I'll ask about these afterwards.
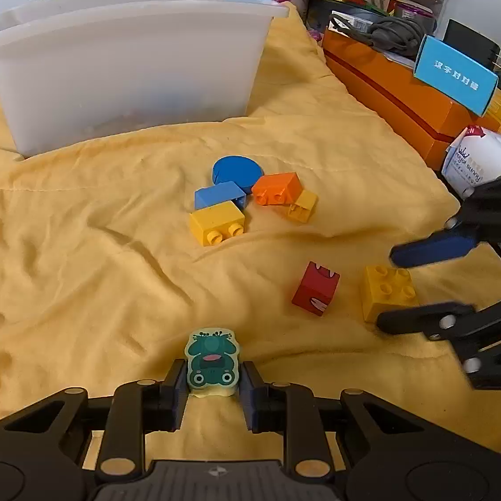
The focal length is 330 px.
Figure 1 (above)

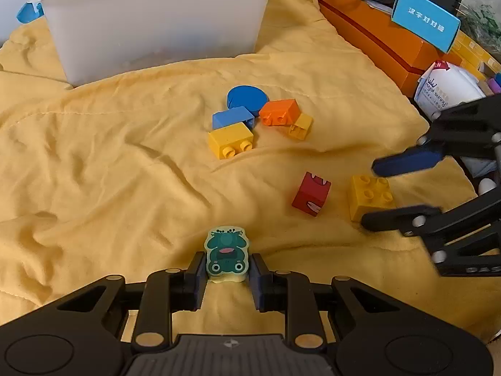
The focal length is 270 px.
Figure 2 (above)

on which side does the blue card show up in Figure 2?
Right.

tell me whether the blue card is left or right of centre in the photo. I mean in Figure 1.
Right.

